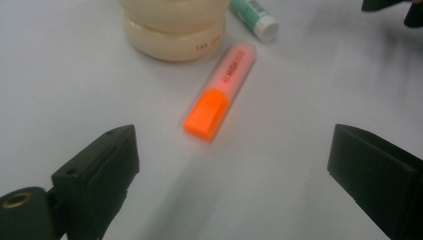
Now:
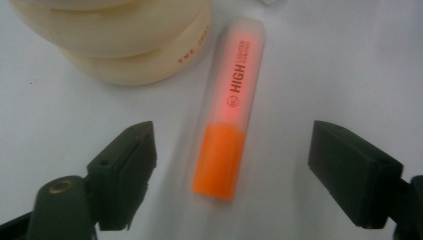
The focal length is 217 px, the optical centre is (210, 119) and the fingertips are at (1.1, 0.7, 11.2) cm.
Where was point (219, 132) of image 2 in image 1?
[212, 93]
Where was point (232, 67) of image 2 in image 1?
[230, 62]
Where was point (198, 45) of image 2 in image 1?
[210, 43]
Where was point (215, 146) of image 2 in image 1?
[207, 100]
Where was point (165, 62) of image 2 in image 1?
[185, 43]
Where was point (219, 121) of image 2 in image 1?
[213, 88]
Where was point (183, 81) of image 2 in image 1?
[194, 68]
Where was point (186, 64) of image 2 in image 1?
[199, 55]
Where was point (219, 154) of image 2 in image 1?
[208, 106]
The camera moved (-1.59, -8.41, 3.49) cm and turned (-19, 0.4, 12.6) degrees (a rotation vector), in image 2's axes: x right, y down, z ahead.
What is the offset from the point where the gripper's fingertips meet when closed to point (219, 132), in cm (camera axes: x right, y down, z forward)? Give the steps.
In image 1: (212, 93)
Lens distortion: small
Corrected for the turn = (212, 93) rotated by (19, -0.4, -12.6) degrees = (196, 15)
Parallax in y = 15 − 132 = -117 px
Pixels from centre = 15 − 119 = -104 px
Depth = (focal length × move down − pixels from centre × move ahead) / parallax = (217 × (-8.41) − (-104) × 3.49) / (-117) = (-1824.97 − (-362.96)) / (-117) = -1462.01 / (-117) = 12.5 cm
Right of the camera = (x − centre x) × depth / focal length = (219 − 210) × 12.5 / 217 = 0.5 cm
Down from the camera = (y − centre y) × depth / focal length = (132 − 119) × 12.5 / 217 = 0.7 cm
From the fingertips = (right, down, depth) − fingertips = (0.5, 0.7, 12.5) − (1.1, 0.7, 11.2) = (-0.6, 0.0, 1.3) cm
Between the fingers? maybe
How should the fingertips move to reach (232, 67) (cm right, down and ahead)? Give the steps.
In image 1: (230, 62)
Lens distortion: small
Corrected for the turn = (230, 62) rotated by (19, -0.4, -12.6) degrees = (208, -29)
Parallax in y = -29 − 67 = -96 px
Pixels from centre = -29 − 119 = -148 px
Depth = (focal length × move down − pixels from centre × move ahead) / parallax = (217 × (-8.41) − (-148) × 3.49) / (-96) = (-1824.97 − (-516.52)) / (-96) = -1308.45 / (-96) = 13.6 cm
Right of the camera = (x − centre x) × depth / focal length = (232 − 210) × 13.6 / 217 = 1.4 cm
Down from the camera = (y − centre y) × depth / focal length = (67 − 119) × 13.6 / 217 = -3.3 cm
From the fingertips = (right, down, depth) − fingertips = (1.4, -3.3, 13.6) − (1.1, 0.7, 11.2) = (0.3, -4.0, 2.4) cm
Between the fingers? no
